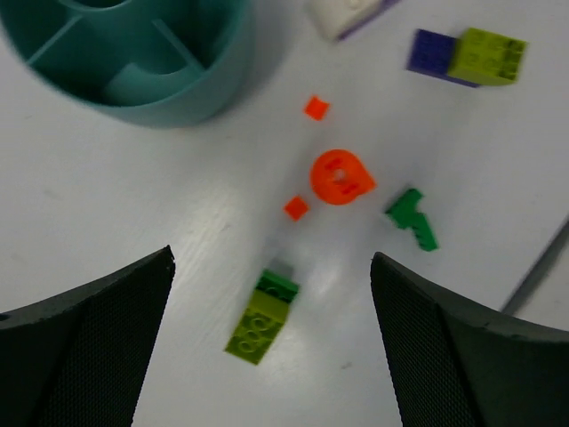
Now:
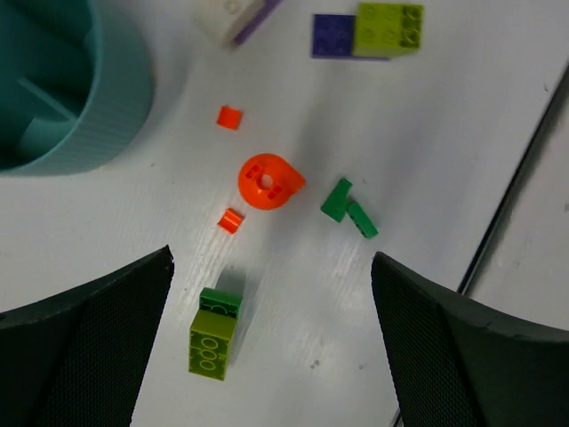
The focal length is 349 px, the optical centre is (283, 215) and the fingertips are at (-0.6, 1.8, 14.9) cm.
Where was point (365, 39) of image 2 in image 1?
[468, 62]
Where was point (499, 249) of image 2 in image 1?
[542, 286]
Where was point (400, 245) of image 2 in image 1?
[454, 264]
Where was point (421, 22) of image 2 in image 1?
[522, 58]
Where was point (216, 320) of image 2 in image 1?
[271, 302]
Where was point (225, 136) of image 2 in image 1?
[307, 124]
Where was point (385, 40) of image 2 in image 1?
[485, 67]
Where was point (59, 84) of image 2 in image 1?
[184, 34]
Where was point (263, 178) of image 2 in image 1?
[336, 173]
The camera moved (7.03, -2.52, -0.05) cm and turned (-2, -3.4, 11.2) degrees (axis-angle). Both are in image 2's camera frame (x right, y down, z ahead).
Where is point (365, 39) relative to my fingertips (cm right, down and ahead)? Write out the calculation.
Match in image 1: (468, 62)
Lens distortion: small
Without the rotation = (468, 62) rotated by (2, 3.4, -11.2) degrees = (462, 5)
Disparity in x = 462 - 365 = 97 px
Pixels from centre = 462 - 283 = 179 px
Depth = (focal length * move right - pixels from centre * move ahead) / disparity = (349 * 7.03 - 179 * (-0.05)) / 97 = (2453.47 - (-8.95)) / 97 = 2462.42 / 97 = 25.4 cm
Right of the camera ~ 6.1 cm
Down from the camera ~ -12.9 cm
From the fingertips = (right, down, depth) - fingertips = (6.1, -12.9, 25.4) - (-0.6, 1.8, 14.9) = (6.7, -14.7, 10.5) cm
Between the fingers? no
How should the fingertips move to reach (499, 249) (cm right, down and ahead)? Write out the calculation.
Match in image 1: (542, 286)
Lens distortion: small
Without the rotation = (542, 286) rotated by (2, 3.4, -11.2) degrees = (583, 221)
Disparity in x = 583 - 499 = 84 px
Pixels from centre = 583 - 283 = 300 px
Depth = (focal length * move right - pixels from centre * move ahead) / disparity = (349 * 7.03 - 300 * (-0.05)) / 84 = (2453.47 - (-15)) / 84 = 2468.47 / 84 = 29.4 cm
Right of the camera ~ 18.5 cm
Down from the camera ~ 2.9 cm
From the fingertips = (right, down, depth) - fingertips = (18.5, 2.9, 29.4) - (-0.6, 1.8, 14.9) = (19.1, 1.1, 14.5) cm
Between the fingers? no
